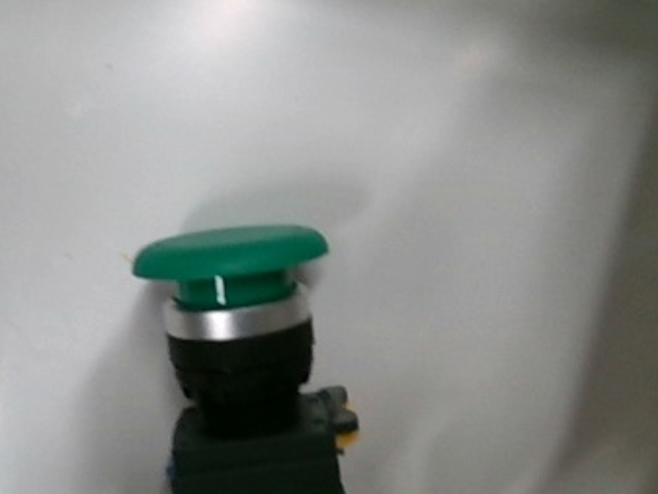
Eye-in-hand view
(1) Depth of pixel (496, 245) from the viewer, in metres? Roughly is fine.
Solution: 0.18 metres
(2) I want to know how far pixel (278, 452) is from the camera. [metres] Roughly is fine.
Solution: 0.15 metres
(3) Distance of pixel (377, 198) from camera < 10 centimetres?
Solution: nope
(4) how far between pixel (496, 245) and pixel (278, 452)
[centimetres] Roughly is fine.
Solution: 7 centimetres
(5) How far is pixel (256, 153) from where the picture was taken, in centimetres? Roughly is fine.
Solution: 17 centimetres
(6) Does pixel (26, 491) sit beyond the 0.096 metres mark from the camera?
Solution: yep
